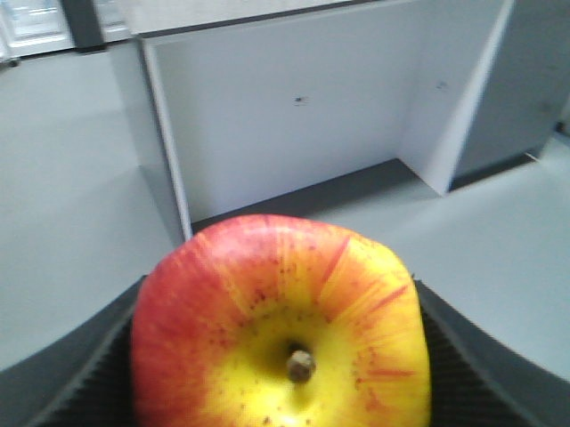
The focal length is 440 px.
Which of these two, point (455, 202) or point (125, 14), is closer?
point (125, 14)

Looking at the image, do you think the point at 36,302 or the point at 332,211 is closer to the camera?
the point at 36,302

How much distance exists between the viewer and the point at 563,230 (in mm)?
1772

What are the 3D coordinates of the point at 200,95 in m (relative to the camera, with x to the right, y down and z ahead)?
(-0.265, -0.333, 1.408)

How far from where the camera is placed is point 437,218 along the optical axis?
181.8cm

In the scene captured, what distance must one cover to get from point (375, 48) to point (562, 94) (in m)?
0.891

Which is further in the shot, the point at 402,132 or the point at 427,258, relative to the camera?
the point at 402,132

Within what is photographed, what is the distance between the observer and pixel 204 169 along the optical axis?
1619 millimetres

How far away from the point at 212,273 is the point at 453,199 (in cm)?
195.8

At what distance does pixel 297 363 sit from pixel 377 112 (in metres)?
1.847

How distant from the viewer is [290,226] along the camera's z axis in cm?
10.1

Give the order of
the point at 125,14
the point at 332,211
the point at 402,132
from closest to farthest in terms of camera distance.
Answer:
the point at 125,14 < the point at 332,211 < the point at 402,132

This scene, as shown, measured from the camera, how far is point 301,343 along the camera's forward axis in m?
0.097

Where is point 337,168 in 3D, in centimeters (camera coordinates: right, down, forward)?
(24.0, -13.8, 196.8)

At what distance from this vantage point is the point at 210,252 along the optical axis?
0.096 meters

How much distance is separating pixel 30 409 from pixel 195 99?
140.9cm

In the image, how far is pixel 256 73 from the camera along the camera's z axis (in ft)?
4.780

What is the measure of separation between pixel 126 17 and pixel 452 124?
1275 mm

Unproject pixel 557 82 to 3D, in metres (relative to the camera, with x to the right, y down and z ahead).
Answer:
(1.119, -0.479, 1.805)

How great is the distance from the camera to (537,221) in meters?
1.812

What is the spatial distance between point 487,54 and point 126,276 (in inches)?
57.94

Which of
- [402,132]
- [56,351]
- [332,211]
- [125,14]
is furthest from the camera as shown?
[402,132]

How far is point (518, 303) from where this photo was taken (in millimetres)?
1524
